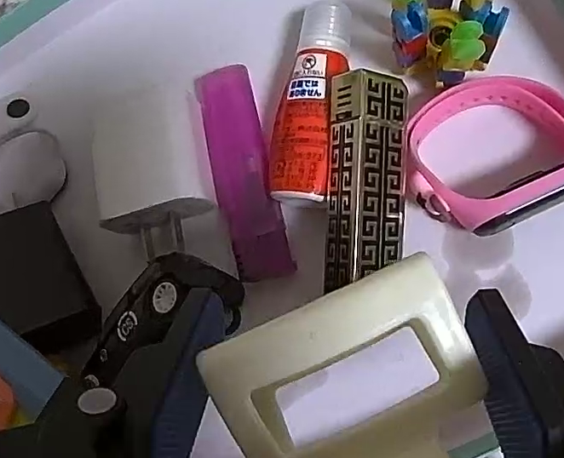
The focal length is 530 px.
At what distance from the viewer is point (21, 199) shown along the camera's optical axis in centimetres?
19.8

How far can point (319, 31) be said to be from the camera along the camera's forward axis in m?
0.17

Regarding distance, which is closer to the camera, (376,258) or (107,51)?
(376,258)

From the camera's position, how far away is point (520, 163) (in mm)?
167

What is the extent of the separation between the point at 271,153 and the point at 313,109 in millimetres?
21

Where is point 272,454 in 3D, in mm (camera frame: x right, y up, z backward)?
(-3, -43, -93)

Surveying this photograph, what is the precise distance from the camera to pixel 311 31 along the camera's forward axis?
17.5 cm

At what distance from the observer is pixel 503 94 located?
0.531 ft

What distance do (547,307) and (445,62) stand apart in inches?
3.50

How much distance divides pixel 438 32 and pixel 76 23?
0.552 ft

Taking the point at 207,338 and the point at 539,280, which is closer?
the point at 207,338

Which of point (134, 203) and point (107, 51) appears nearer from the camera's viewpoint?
point (134, 203)

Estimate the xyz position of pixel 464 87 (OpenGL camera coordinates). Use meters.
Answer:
(0.060, 0.046, -0.161)

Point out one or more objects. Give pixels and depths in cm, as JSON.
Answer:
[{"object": "purple bar", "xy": [244, 169], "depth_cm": 18.1}, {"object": "pink wristband", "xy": [504, 152], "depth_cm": 16.9}, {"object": "patterned gold lighter", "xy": [368, 169], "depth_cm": 15.2}, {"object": "cream clip", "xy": [351, 395], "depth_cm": 17.1}, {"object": "block toy", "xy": [449, 20], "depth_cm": 15.4}, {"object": "orange glue bottle", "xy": [308, 127], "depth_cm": 16.7}]

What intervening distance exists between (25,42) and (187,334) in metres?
0.19

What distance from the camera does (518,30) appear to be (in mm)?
173

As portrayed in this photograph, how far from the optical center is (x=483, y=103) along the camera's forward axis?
0.17 m

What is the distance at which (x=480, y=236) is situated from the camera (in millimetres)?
160
